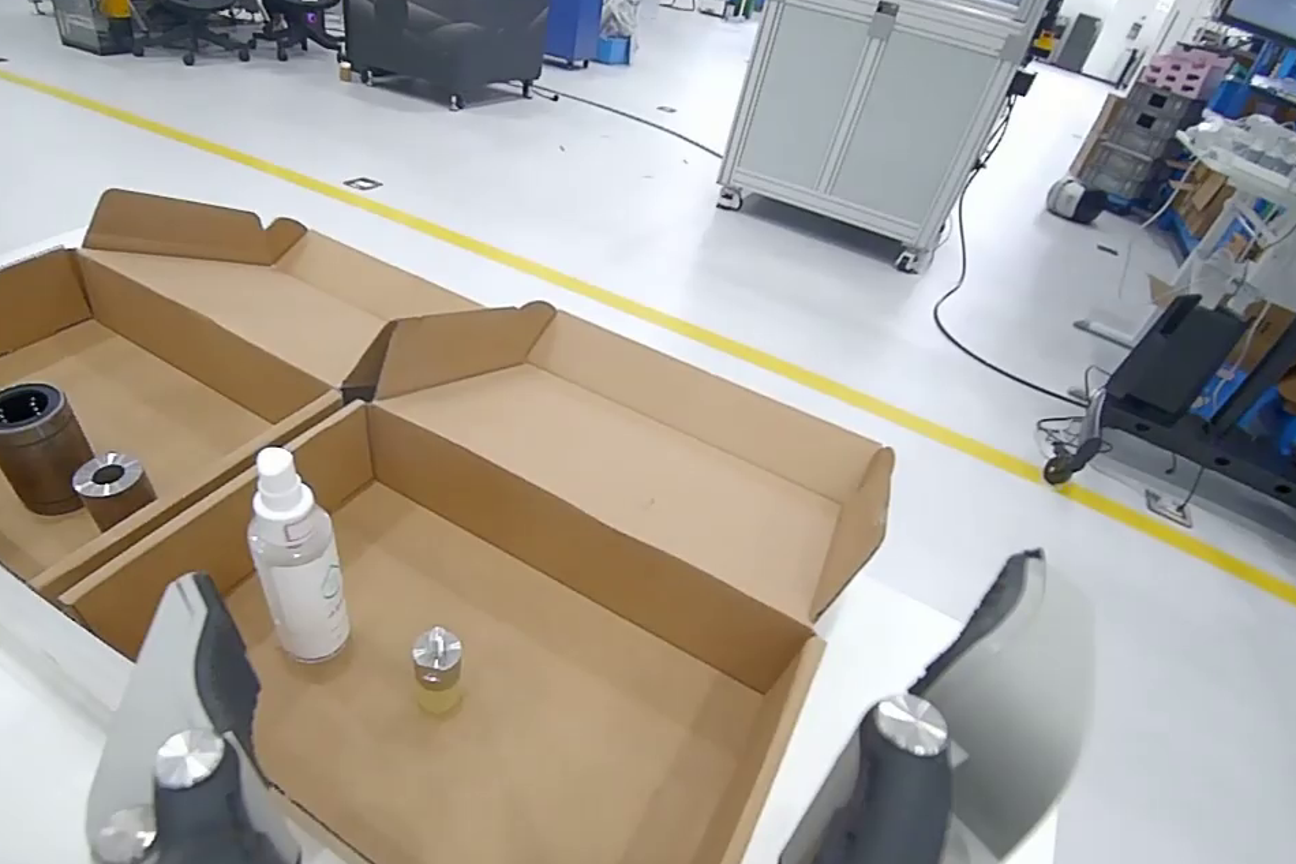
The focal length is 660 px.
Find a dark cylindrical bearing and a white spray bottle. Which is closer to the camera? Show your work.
Dark cylindrical bearing: pixel (25, 449), depth ≈ 38.4 cm
White spray bottle: pixel (299, 567), depth ≈ 31.9 cm
Compare the depths: 31.9 < 38.4
Answer: white spray bottle
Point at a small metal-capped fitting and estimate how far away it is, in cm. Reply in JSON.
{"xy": [435, 665], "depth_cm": 33.7}
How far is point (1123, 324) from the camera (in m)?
2.44
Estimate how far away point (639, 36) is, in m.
4.92
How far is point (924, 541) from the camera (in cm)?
143.1
